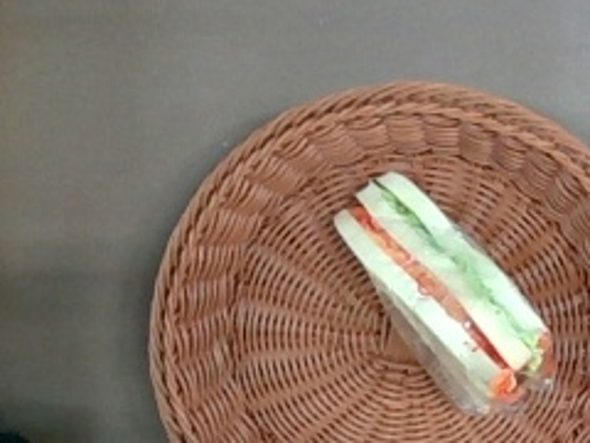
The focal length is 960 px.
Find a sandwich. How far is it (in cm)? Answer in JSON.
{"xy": [441, 286], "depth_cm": 48.5}
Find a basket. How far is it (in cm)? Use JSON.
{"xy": [310, 429], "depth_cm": 58.4}
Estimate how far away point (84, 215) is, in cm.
57.7
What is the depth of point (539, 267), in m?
0.559
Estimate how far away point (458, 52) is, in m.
0.552
